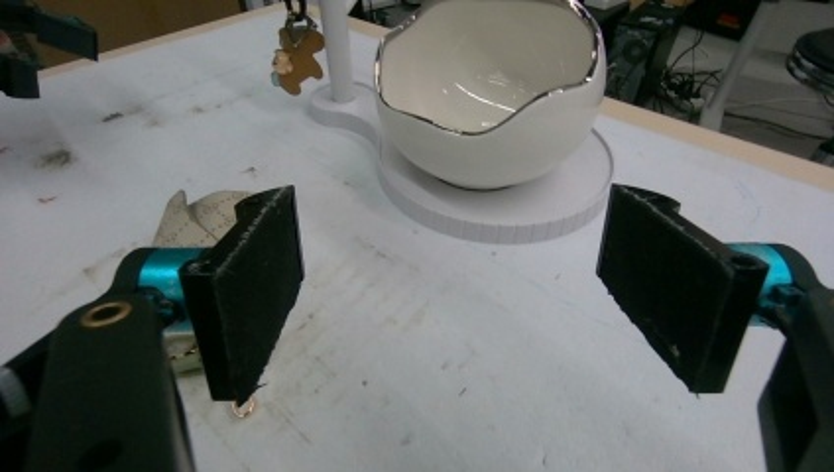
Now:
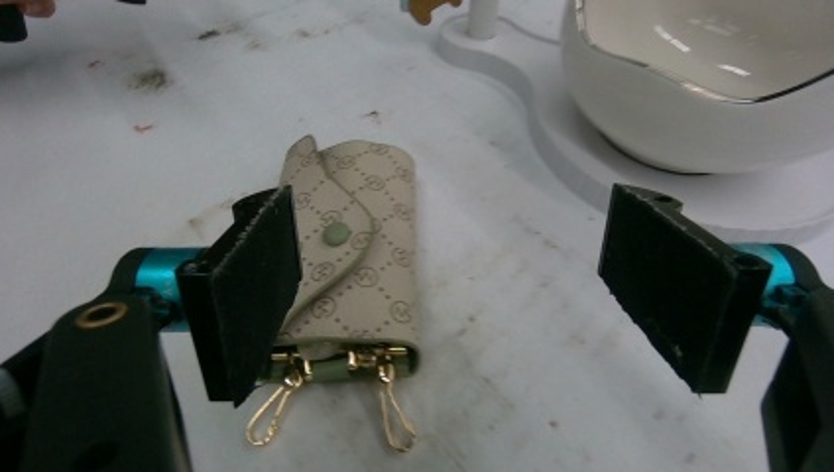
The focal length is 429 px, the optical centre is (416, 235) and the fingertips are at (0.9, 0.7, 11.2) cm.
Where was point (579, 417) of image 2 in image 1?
[385, 376]
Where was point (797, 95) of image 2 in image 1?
[516, 121]
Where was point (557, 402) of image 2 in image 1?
[370, 367]
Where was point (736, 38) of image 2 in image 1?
[510, 87]
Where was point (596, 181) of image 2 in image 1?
[417, 204]
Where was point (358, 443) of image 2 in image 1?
[211, 416]
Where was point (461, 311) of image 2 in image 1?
[303, 312]
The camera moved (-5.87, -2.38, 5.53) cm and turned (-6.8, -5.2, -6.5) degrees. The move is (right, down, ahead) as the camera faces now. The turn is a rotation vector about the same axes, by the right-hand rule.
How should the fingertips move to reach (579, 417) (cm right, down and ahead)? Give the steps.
Match in image 1: (385, 376)
Lens distortion: small
With the camera's turn undone = (385, 376) rotated by (6.8, 5.2, 6.5) degrees = (412, 319)
Shift in x = 412 - 579 = -167 px
Pixels from centre = 412 - 416 = -4 px
Depth = (focal length * move right - pixels from centre * move ahead) / shift = (429 * (-5.87) - (-4) * 5.53) / (-167) = (-2518.23 - (-22.12)) / (-167) = -2496.11 / (-167) = 14.9 cm
Right of the camera = (x - centre x) * depth / focal length = (579 - 416) * 14.9 / 429 = 5.7 cm
Down from the camera = (y - centre y) * depth / focal length = (417 - 235) * 14.9 / 429 = 6.3 cm
Offset = (right, down, depth) - fingertips = (5.7, 6.3, 14.9) - (0.9, 0.7, 11.2) = (4.8, 5.6, 3.7) cm
Between the fingers? no
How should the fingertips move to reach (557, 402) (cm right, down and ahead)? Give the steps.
Match in image 1: (370, 367)
Lens distortion: small
With the camera's turn undone = (370, 367) rotated by (6.8, 5.2, 6.5) degrees = (399, 309)
Shift in x = 399 - 557 = -158 px
Pixels from centre = 399 - 416 = -17 px
Depth = (focal length * move right - pixels from centre * move ahead) / shift = (429 * (-5.87) - (-17) * 5.53) / (-158) = (-2518.23 - (-94.01)) / (-158) = -2424.22 / (-158) = 15.3 cm
Right of the camera = (x - centre x) * depth / focal length = (557 - 416) * 15.3 / 429 = 5.0 cm
Down from the camera = (y - centre y) * depth / focal length = (402 - 235) * 15.3 / 429 = 6.0 cm
Offset = (right, down, depth) - fingertips = (5.0, 6.0, 15.3) - (0.9, 0.7, 11.2) = (4.1, 5.3, 4.1) cm
Between the fingers? no
